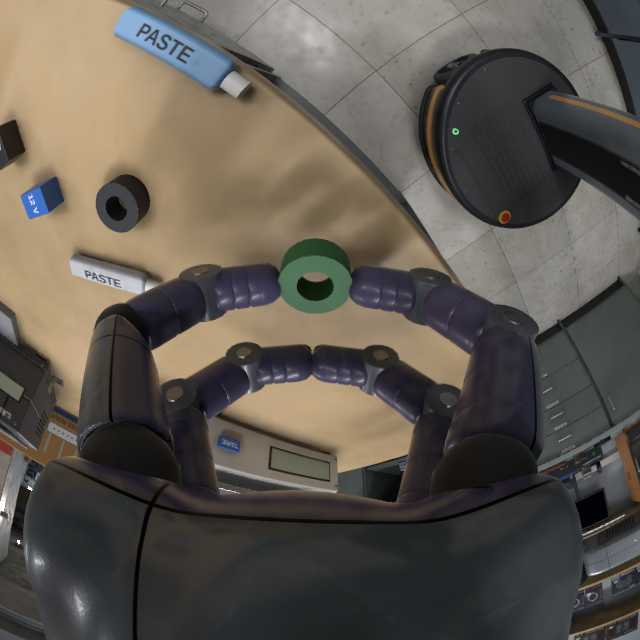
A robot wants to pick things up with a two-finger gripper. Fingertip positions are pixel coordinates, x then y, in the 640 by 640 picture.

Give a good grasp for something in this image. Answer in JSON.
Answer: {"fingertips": [[103, 165], [150, 234]]}

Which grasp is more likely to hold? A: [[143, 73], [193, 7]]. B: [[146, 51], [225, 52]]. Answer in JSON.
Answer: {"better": "A", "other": "too_narrow"}

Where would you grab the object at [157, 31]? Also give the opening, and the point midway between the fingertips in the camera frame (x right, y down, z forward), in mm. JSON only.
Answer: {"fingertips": [[160, 85], [212, 15]], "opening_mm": 42, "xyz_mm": [-61, -121, 73]}

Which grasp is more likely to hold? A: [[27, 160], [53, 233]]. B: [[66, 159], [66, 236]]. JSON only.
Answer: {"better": "A", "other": "slips"}

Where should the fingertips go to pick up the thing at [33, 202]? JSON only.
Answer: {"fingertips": [[37, 167], [56, 221]]}

